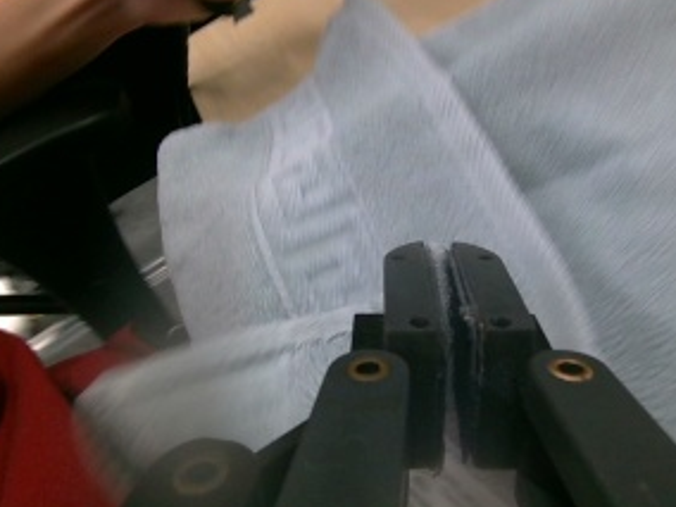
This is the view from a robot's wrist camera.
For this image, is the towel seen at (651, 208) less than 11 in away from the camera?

Yes

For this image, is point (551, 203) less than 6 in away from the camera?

No

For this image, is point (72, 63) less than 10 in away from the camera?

No

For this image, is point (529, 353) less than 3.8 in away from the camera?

Yes

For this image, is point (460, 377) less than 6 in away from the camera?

Yes

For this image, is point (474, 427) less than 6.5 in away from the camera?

Yes

